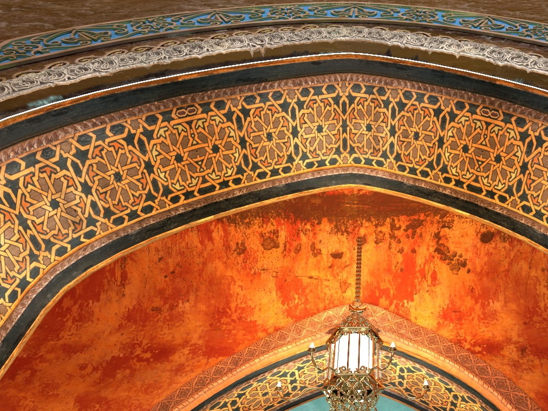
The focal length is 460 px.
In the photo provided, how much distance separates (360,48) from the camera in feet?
11.0

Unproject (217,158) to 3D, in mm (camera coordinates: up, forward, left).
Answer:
(335, 3555, 391)

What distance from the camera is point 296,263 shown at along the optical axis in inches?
218

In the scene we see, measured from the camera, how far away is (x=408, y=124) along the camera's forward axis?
338 cm

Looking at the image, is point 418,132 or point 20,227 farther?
point 418,132

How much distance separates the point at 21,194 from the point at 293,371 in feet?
11.4

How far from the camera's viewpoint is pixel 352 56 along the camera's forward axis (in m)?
3.30

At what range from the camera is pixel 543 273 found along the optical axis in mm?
4941

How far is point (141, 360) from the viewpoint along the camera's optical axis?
5.35 meters

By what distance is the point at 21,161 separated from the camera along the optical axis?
2.94 meters

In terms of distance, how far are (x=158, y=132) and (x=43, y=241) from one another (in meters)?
0.93

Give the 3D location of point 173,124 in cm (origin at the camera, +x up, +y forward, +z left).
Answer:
(52, 331, 64)

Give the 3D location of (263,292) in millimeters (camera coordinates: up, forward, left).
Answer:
(-1029, 5561, 97)

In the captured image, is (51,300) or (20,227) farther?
(51,300)

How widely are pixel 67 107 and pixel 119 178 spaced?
1.77ft

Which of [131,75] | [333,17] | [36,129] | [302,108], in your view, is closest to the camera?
[36,129]

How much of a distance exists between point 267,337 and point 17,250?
9.56ft

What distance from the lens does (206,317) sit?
220 inches

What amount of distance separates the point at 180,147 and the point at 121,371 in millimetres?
3007

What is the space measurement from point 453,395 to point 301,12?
4.21 m

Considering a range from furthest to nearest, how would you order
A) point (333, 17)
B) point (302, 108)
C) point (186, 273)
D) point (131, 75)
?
point (186, 273)
point (333, 17)
point (302, 108)
point (131, 75)

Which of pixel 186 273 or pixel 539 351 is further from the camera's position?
pixel 186 273

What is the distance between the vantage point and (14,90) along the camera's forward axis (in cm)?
283
